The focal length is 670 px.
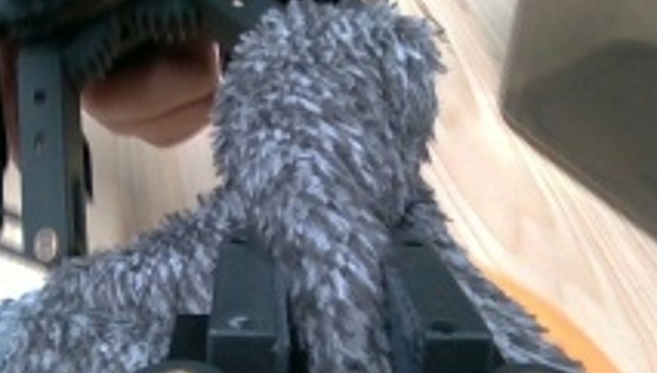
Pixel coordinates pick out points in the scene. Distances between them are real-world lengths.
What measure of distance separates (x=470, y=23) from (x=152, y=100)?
0.26m

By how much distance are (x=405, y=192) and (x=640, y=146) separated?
0.27m

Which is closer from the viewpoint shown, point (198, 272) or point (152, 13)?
point (198, 272)

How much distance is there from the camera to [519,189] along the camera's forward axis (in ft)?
1.02

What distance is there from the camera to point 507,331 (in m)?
0.09

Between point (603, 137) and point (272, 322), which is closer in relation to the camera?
point (272, 322)

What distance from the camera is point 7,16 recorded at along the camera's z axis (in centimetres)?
14.7

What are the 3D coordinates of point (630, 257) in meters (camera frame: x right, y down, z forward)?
(0.122, 0.030, 0.288)

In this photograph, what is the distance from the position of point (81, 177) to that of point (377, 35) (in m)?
0.08

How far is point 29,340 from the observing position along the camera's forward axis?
8.2 cm

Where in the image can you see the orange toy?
(584, 352)

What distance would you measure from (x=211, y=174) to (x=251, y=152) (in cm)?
21.2

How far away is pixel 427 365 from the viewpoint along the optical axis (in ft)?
0.23

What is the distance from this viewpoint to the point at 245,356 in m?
0.07

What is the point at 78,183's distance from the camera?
5.79 inches

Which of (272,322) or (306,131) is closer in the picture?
(272,322)

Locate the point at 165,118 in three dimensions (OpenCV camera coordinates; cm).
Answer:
(-5.0, -2.1, 20.1)

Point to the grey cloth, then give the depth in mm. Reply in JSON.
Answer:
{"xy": [325, 121], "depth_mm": 95}

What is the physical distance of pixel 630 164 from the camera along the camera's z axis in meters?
0.32
